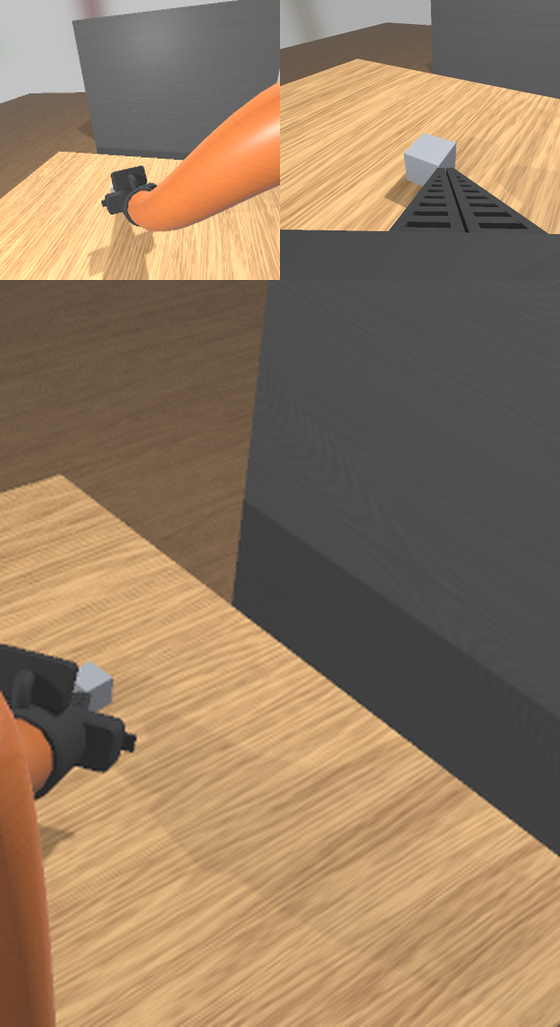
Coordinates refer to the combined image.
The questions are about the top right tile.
(1) depth of the spot at pixel (379, 178)
Use m. Format: JSON
Solution: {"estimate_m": 0.187}
(2) please estimate depth for the cube located at (428, 158)
Use m. Format: JSON
Solution: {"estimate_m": 0.159}
(3) So how far is the spot at pixel (345, 176) from the cube located at (428, 158), in m? Format: JSON
Solution: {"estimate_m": 0.081}
(4) What depth does the camera see the spot at pixel (390, 86) at, in m? Format: JSON
Solution: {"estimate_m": 0.344}
(5) Next: the spot at pixel (487, 172) or the spot at pixel (438, 34), which is closer to the camera? Format: JSON
Solution: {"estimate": "spot at pixel (487, 172)"}
